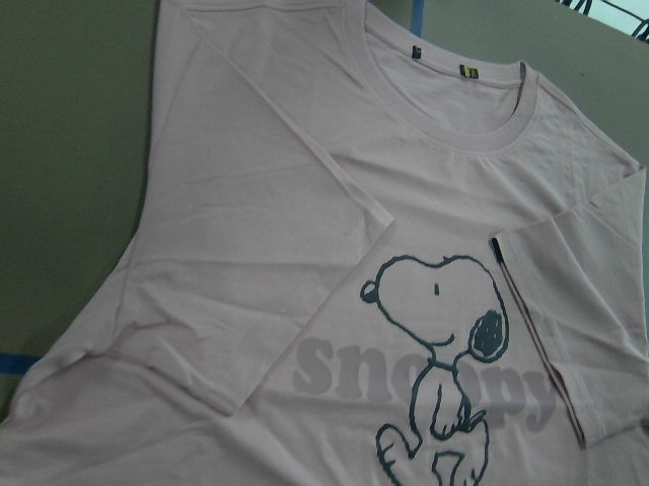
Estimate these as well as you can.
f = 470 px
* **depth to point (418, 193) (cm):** 35.3
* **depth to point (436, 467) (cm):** 30.7
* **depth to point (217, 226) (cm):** 29.2
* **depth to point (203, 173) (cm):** 29.7
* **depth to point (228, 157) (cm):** 30.6
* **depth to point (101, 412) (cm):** 24.6
